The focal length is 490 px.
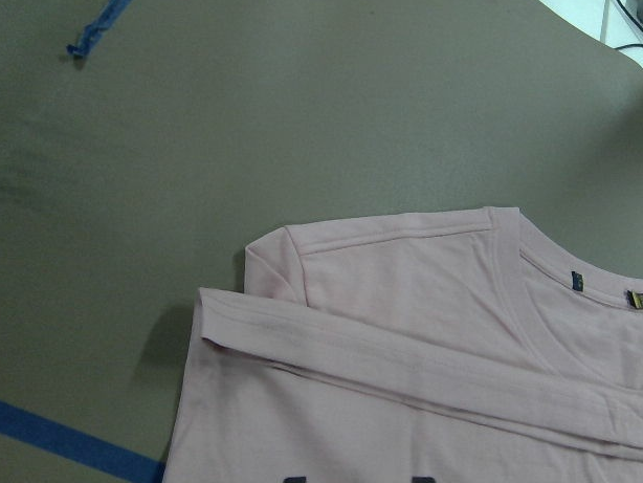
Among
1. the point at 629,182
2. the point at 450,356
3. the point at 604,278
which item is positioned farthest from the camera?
the point at 629,182

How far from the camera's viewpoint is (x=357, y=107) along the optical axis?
281 mm

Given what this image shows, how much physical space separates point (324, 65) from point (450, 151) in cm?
9.2

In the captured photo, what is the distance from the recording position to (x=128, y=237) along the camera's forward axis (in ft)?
0.694

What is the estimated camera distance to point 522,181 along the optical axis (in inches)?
12.30

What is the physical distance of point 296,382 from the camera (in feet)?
0.720

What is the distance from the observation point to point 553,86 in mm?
355

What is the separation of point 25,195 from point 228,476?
142mm

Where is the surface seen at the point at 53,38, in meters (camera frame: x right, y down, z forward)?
(-0.124, -0.094, 0.226)

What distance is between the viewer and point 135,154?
224 mm

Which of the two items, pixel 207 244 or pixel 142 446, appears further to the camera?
pixel 207 244

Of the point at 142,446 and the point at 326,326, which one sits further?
the point at 326,326

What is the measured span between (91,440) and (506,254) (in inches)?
9.15

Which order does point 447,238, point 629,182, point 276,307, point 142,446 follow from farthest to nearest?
point 629,182
point 447,238
point 276,307
point 142,446

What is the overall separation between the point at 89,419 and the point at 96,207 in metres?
0.086

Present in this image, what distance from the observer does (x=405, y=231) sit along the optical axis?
26.7cm

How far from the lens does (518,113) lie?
13.06 inches

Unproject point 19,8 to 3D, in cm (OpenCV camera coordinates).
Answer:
(-13.9, -10.7, 22.4)

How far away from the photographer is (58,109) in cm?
21.7

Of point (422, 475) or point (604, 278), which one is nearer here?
point (422, 475)

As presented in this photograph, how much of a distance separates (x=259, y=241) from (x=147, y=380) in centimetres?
7.8

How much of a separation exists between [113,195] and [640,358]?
0.320 metres

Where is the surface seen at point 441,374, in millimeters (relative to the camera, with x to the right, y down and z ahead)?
(61, 67, 246)
